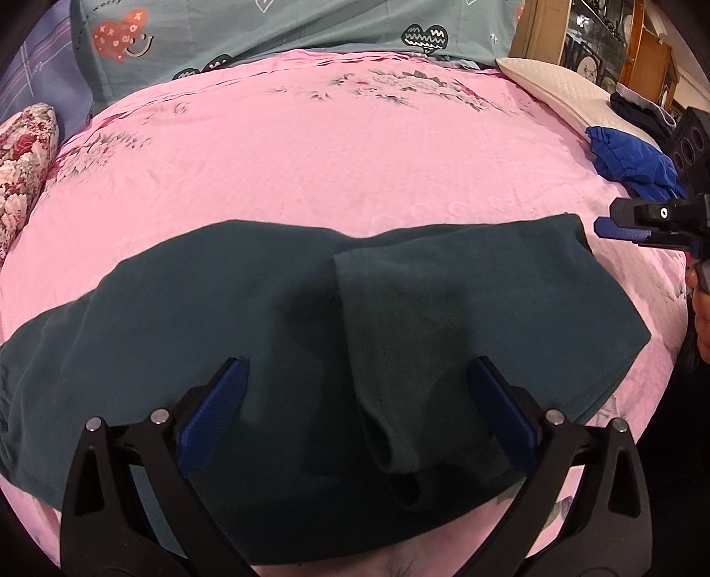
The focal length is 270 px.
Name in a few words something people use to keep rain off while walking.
An umbrella or raincoat
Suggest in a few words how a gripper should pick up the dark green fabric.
Pinch an edge and lift gently
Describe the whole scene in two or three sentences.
A dark green piece of fabric lies partly folded on a pink floral sheet, with two black gripper jaws with blue pads in front of it. A teal cloth with heart designs is at the back, and a cream pillow and a blue piece of fabric are on the right. Part of another gripper-like device and some fingers are visible at the right edge.
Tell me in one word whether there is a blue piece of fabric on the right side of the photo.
Yes
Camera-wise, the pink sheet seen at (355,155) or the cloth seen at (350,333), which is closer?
cloth
